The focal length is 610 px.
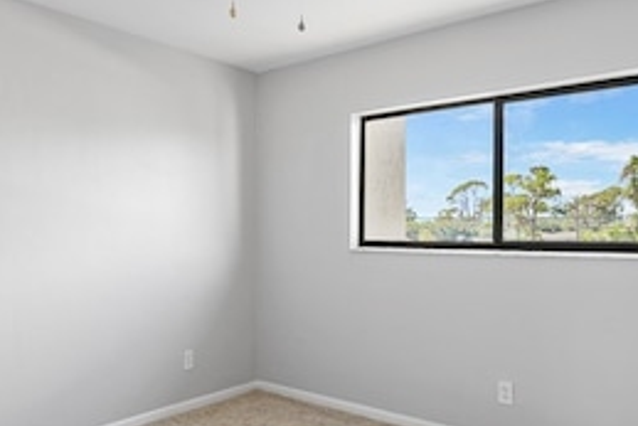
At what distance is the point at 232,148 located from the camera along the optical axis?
420 cm

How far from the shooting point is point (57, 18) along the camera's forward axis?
311cm

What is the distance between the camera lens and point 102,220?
130 inches

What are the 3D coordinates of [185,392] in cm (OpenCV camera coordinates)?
(-88, 116, 378)

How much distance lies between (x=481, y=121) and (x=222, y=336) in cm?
212

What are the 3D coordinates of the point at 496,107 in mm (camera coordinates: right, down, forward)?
(941, -570, 3551)

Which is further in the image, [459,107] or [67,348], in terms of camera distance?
[459,107]

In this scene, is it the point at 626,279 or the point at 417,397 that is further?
the point at 417,397

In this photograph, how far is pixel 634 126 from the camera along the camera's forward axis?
321 cm

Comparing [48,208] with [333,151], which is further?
[333,151]

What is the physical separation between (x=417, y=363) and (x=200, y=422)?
134cm

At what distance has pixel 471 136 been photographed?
3.72 meters

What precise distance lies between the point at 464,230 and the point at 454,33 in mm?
1106

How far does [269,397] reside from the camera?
13.5ft

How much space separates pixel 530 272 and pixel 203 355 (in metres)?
2.05

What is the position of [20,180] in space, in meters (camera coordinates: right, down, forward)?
(-1.50, -0.16, 2.90)

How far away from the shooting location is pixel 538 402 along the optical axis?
322 cm

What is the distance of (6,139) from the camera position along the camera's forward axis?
2.84 metres

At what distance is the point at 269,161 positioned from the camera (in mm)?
4321

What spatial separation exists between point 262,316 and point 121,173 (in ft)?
4.96

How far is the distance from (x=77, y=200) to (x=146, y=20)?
105 cm
